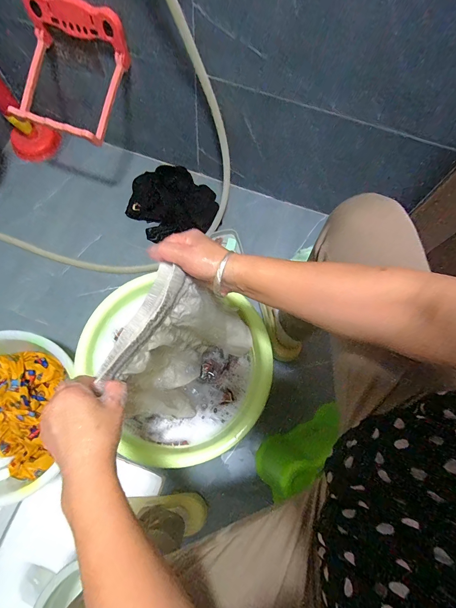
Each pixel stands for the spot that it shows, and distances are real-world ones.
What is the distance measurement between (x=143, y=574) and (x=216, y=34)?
87.5 cm

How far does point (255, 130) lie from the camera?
802 mm

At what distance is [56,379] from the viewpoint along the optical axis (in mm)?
656

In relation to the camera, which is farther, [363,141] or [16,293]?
[16,293]

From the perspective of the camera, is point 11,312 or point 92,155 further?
point 92,155

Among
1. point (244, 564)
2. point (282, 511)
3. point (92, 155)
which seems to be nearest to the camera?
point (244, 564)

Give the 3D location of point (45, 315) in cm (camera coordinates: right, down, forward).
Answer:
(-52.3, 4.0, 79.3)

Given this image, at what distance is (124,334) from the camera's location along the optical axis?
1.311 ft

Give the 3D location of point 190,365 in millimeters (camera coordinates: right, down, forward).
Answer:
(-87, 143, 625)

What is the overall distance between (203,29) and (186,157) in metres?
0.328

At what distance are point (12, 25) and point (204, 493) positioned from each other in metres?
1.285

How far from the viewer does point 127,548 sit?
209mm

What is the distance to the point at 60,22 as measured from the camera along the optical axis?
0.693 metres

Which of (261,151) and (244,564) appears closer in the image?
(244,564)

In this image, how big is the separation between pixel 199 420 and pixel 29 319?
58.2cm

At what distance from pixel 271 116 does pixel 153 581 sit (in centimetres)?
87.1

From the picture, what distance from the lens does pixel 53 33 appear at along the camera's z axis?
28.85 inches

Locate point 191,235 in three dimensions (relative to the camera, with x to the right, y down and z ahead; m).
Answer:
(-0.049, -0.085, 0.384)

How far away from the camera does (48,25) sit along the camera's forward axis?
72.0 centimetres

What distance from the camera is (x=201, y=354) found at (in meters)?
0.634

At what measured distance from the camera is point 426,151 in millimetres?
698

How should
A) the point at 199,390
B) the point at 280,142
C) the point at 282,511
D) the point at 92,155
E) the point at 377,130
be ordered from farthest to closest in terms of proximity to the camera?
the point at 92,155 > the point at 280,142 > the point at 377,130 > the point at 199,390 > the point at 282,511

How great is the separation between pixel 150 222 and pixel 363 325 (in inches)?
29.02
